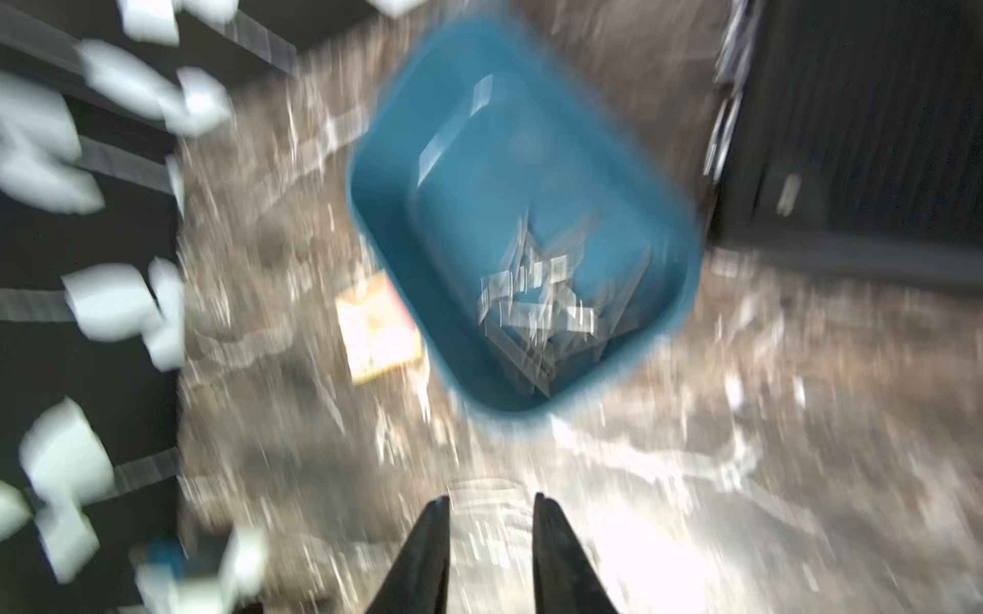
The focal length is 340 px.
> The gripper must shift which way to line up with the small red-and-white card box at pixel (378,329), left or right?
Left.
> For the tool to point directly at the black ribbed case at pixel (851,133), does it move up or down in the camera picture?
Up.
> What's the remaining forward stroke to the small red-and-white card box at pixel (378,329)? Measure in inches. Round it. Don't use digits.
Nine inches.
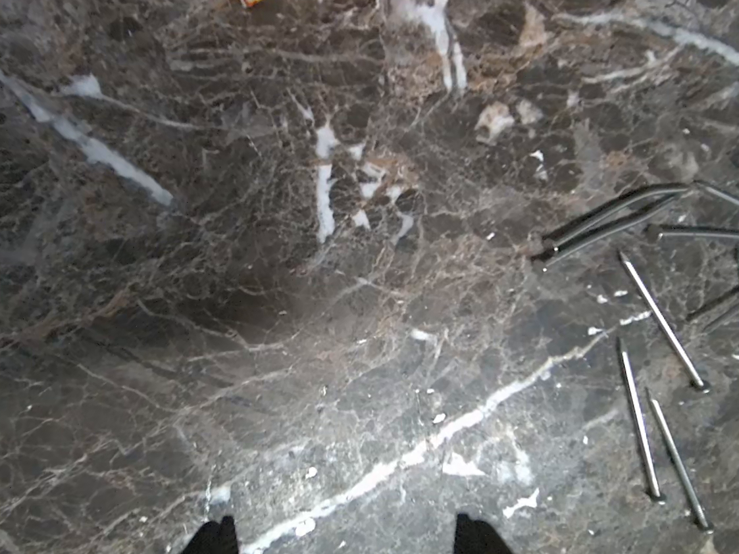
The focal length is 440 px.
> The gripper must shift which way to line up with the loose nails at pixel (661,320), left or right?
Right.
> What's the remaining forward stroke to the loose nails at pixel (661,320)? Measure in inches. Round it. Don't use digits.
Four inches.
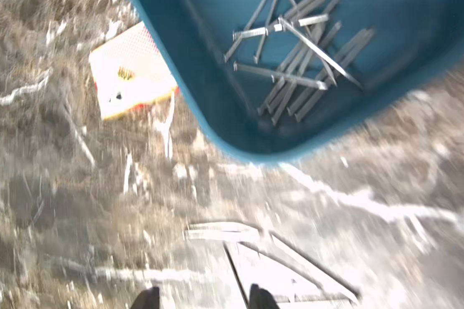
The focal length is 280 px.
> The gripper must shift which way to line up with the red-and-white card box at pixel (129,73), left or right?
Left.
> What's the remaining forward stroke to the red-and-white card box at pixel (129,73)? Measure in inches. Round it. Don't use digits.
Eight inches.
